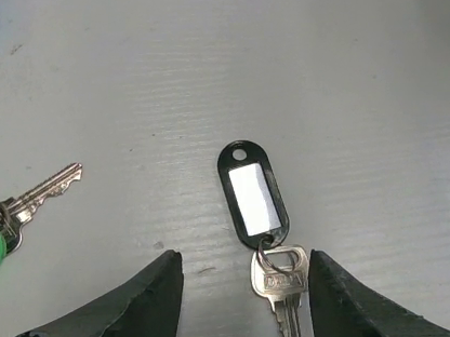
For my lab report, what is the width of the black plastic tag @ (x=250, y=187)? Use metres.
0.022 m

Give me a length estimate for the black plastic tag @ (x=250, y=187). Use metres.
0.047 m

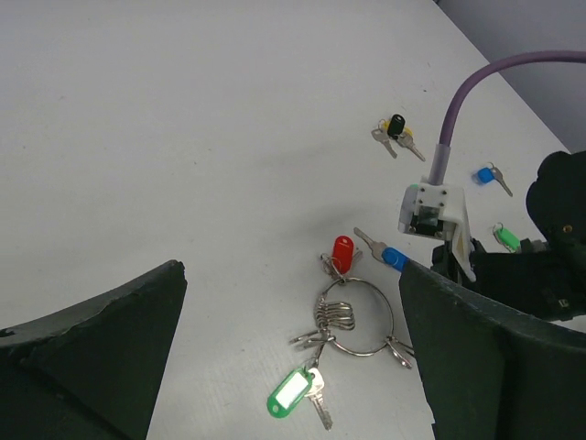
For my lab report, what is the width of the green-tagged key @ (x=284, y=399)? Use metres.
0.022 m

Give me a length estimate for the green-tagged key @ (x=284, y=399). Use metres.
0.048 m

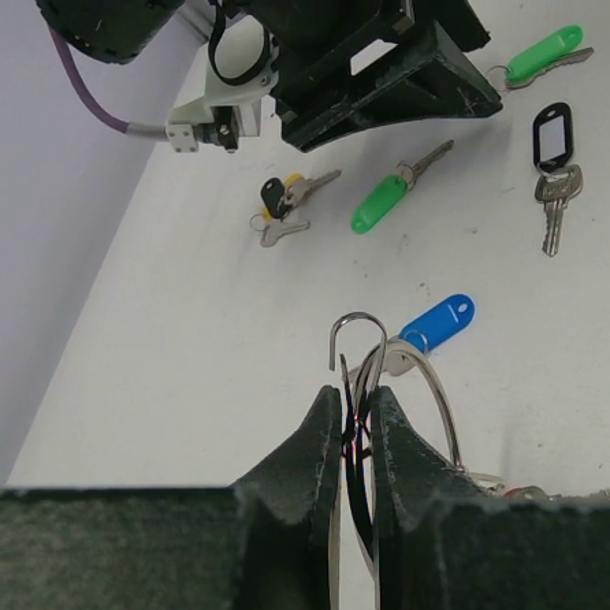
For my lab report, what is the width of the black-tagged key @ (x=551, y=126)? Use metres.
0.022 m

